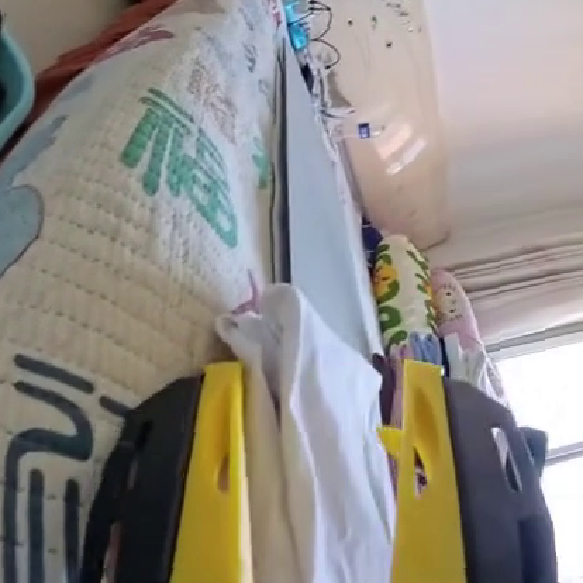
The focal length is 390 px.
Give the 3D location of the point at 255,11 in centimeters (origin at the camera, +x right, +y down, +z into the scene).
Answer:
(-9.4, -65.7, 81.3)

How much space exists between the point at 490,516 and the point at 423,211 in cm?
320.9

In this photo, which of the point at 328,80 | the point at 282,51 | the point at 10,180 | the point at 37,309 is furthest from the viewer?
the point at 328,80

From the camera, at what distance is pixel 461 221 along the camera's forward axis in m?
3.170

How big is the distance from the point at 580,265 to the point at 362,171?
1786 millimetres

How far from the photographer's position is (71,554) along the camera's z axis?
0.308ft

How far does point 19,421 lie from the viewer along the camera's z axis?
0.348 ft

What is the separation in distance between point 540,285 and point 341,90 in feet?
6.449

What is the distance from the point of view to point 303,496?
16.0 centimetres

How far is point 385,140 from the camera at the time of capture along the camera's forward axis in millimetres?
2514

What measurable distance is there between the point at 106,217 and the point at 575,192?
371.9 cm

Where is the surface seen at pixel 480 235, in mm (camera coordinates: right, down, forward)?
(1593, -516, 3126)

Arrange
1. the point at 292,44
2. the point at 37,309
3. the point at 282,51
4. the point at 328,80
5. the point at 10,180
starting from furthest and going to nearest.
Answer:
1. the point at 328,80
2. the point at 292,44
3. the point at 282,51
4. the point at 10,180
5. the point at 37,309

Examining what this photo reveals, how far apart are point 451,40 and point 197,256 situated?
2.592 m

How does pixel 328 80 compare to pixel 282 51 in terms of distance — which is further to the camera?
pixel 328 80

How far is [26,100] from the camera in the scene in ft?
1.246

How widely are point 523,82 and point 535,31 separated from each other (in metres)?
0.371

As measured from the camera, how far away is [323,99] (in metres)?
1.717

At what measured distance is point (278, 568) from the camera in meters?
0.150

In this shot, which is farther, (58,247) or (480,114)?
(480,114)

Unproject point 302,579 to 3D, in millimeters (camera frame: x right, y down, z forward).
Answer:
(3, 128, 147)

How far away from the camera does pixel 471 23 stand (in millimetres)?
1959
